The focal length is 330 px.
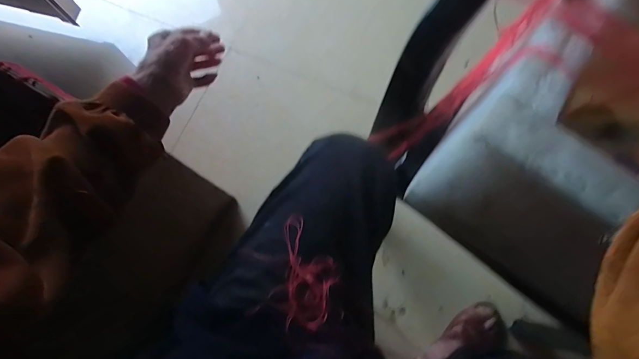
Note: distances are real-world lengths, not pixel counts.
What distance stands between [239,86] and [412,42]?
21.93 inches

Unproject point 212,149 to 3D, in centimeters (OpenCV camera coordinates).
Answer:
(-24.7, -6.9, 75.4)

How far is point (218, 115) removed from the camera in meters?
0.754

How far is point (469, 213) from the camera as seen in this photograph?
0.297 m

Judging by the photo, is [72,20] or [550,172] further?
[72,20]

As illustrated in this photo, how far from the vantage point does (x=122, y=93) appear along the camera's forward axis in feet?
1.016

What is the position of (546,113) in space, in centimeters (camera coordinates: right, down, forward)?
(14.4, -4.2, 20.9)

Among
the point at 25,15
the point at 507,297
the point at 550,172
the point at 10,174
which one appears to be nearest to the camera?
the point at 550,172

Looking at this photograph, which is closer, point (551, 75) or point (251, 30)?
point (551, 75)

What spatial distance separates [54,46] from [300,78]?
0.742m

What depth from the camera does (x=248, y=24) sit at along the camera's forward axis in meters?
0.852

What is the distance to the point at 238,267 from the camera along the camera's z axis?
284 mm

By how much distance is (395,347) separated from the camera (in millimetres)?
630

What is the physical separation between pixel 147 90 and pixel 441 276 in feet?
1.974

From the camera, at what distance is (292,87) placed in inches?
29.69

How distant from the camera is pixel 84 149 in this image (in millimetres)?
271

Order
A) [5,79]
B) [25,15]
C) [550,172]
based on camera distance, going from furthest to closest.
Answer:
[25,15] > [5,79] > [550,172]

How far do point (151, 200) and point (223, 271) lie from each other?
192mm

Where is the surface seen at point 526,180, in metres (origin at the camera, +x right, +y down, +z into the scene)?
(0.130, 0.001, 0.207)

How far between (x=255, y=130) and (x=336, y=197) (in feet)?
1.710

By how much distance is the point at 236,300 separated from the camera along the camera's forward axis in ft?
0.846

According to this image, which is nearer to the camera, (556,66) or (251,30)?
(556,66)
